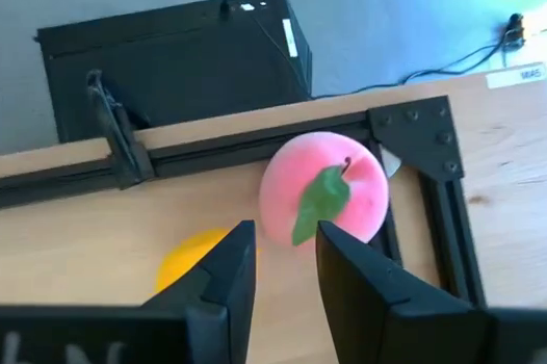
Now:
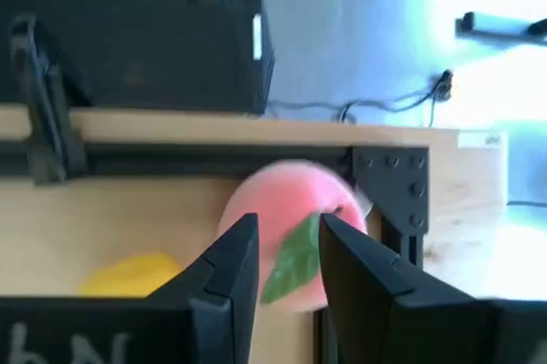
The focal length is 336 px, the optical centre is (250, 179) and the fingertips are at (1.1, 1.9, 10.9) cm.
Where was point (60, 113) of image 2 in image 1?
[127, 133]
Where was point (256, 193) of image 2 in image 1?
[278, 166]
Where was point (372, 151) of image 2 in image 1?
[389, 109]
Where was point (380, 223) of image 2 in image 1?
[415, 175]
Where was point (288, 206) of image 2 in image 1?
[304, 170]
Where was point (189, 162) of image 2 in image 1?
[230, 151]
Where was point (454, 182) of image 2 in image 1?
[491, 124]
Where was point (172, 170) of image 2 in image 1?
[217, 159]
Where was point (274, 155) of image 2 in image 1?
[298, 132]
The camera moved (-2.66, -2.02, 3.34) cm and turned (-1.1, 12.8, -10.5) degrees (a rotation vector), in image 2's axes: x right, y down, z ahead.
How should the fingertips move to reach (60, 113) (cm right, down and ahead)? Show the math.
Same point in image 1: (127, 133)
Lens distortion: small
With the camera's turn undone = (127, 133) rotated by (1.1, -12.8, 10.5) degrees = (45, 89)
Parallax in y = 89 − 113 = -24 px
Pixels from centre = 89 − 179 = -90 px
Depth = (focal length × move down − pixels from centre × move ahead) ÷ parallax = (336 × (-2.02) − (-90) × 3.34) ÷ (-24) = (-678.72 − (-300.6)) ÷ (-24) = -378.12 ÷ (-24) = 15.8 cm
Right of the camera = (x − centre x) × depth ÷ focal length = (60 − 250) × 15.8 ÷ 336 = -8.9 cm
Down from the camera = (y − centre y) × depth ÷ focal length = (113 − 179) × 15.8 ÷ 336 = -3.1 cm
Offset = (right, down, depth) − fingertips = (-8.9, -3.1, 15.8) − (1.1, 1.9, 10.9) = (-10.0, -5.0, 4.9) cm
If I closed now, would that point be between the fingertips? no
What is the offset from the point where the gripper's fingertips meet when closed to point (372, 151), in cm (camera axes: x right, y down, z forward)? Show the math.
Same point in image 1: (389, 109)
Lens distortion: small
With the camera's turn undone = (389, 109) rotated by (1.1, -12.8, 10.5) degrees = (318, 125)
Parallax in x = 318 − 372 = -54 px
Pixels from centre = 318 − 250 = 68 px
Depth = (focal length × move right − pixels from centre × move ahead) ÷ parallax = (336 × (-2.66) − 68 × 3.34) ÷ (-54) = (-893.76 − 227.12) ÷ (-54) = -1120.88 ÷ (-54) = 20.8 cm
Right of the camera = (x − centre x) × depth ÷ focal length = (372 − 250) × 20.8 ÷ 336 = 7.6 cm
Down from the camera = (y − centre y) × depth ÷ focal length = (151 − 179) × 20.8 ÷ 336 = -1.7 cm
Offset = (right, down, depth) − fingertips = (7.6, -1.7, 20.8) − (1.1, 1.9, 10.9) = (6.5, -3.6, 9.9) cm
If I closed now, would that point be between the fingertips? no
